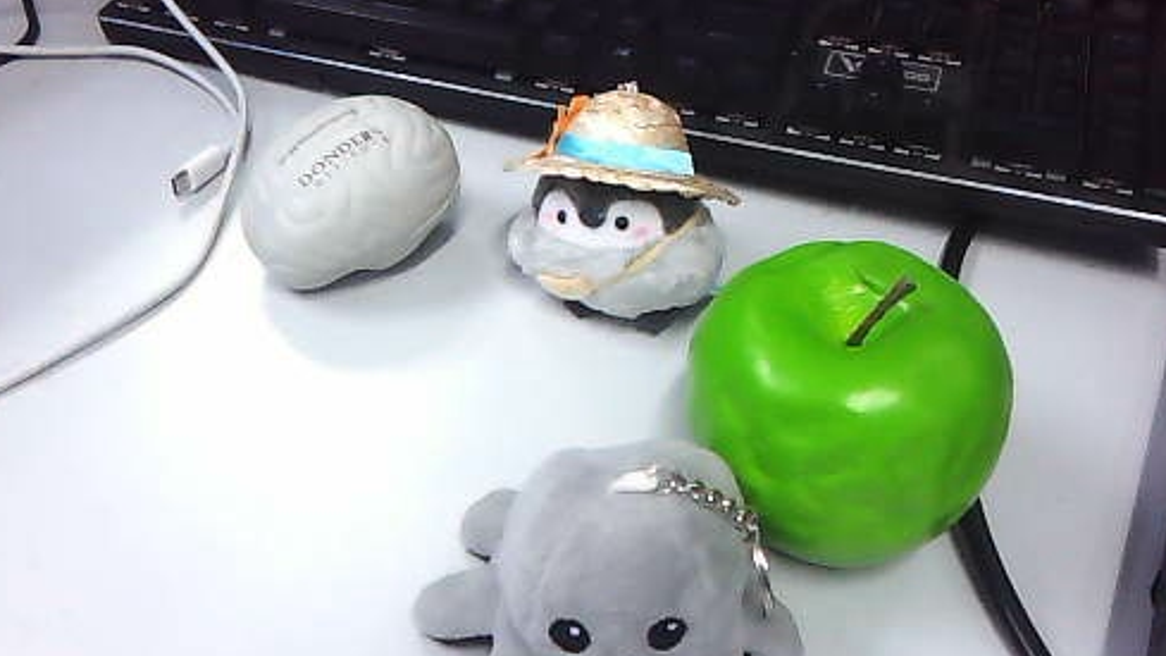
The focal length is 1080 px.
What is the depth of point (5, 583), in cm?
27.7
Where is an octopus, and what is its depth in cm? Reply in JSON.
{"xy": [618, 592], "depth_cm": 22.6}
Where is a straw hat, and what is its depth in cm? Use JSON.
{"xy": [613, 139], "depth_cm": 32.4}
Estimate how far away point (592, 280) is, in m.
0.331
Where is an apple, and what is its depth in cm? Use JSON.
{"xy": [852, 378], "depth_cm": 24.6}
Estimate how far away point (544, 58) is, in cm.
40.5
